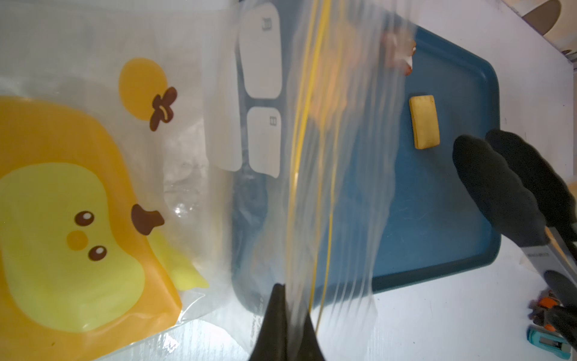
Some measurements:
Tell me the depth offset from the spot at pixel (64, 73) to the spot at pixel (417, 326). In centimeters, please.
The spot at pixel (417, 326) is farther by 11.6cm.
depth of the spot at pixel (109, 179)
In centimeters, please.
About 11.3cm.
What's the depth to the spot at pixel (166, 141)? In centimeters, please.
13.6cm from the camera.
